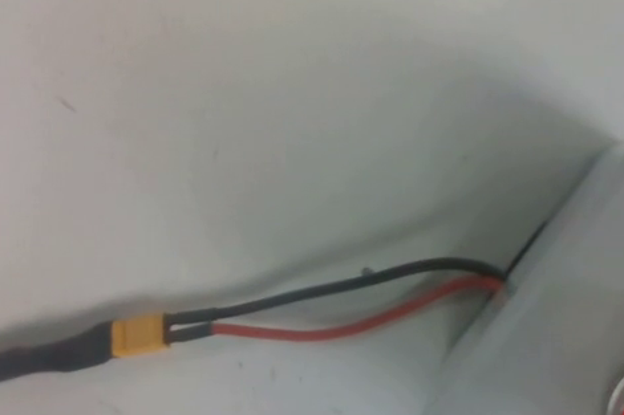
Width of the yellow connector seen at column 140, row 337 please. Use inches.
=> about 0.4 in
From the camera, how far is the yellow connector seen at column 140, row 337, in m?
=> about 0.228 m
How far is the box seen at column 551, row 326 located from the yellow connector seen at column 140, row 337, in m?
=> about 0.129 m
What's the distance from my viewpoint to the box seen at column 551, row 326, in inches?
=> about 5.7 in
